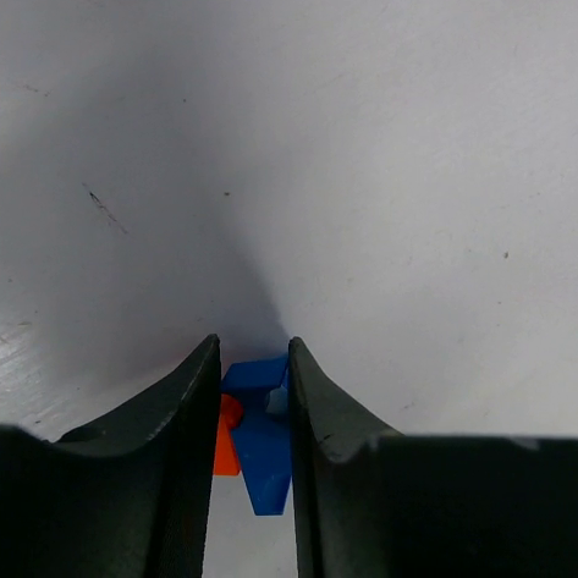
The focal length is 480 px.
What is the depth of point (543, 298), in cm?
22.3
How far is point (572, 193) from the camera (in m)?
0.203
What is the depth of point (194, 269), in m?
0.142
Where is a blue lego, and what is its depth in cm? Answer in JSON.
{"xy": [257, 383], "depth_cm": 14.0}
